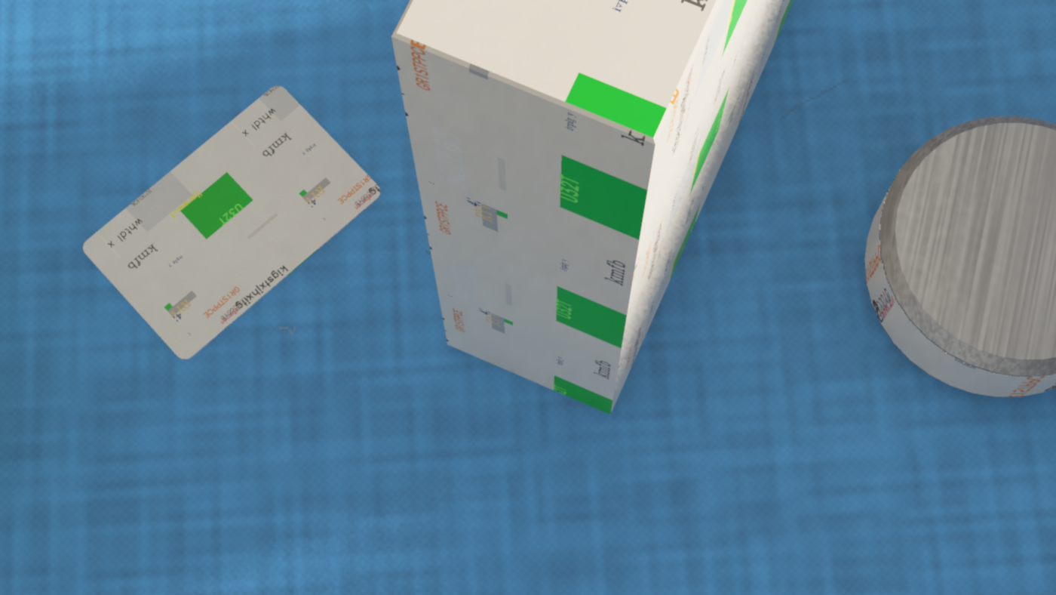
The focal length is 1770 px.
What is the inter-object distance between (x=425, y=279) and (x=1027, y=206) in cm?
19.2

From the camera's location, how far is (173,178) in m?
0.59

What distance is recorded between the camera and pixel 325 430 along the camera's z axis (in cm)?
56.4

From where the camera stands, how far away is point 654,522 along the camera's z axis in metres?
0.56

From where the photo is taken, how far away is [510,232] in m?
0.44

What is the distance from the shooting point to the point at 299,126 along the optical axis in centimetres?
59.4

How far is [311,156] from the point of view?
0.59 metres

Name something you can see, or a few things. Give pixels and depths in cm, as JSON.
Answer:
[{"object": "card", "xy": [231, 221], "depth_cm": 58.4}]

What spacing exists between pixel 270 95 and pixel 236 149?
0.073 ft

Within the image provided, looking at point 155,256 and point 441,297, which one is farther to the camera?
point 155,256

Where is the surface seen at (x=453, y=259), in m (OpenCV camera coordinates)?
(-0.020, -0.010, 0.479)

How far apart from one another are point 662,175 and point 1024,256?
196 millimetres

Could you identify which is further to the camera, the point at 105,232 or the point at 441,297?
the point at 105,232

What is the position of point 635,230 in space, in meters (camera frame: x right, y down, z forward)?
(0.024, -0.015, 0.397)

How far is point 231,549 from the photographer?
0.55 meters

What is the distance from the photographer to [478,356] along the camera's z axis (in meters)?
0.57

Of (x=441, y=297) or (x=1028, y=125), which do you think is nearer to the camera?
(x=441, y=297)

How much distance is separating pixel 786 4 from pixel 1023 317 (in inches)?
4.98
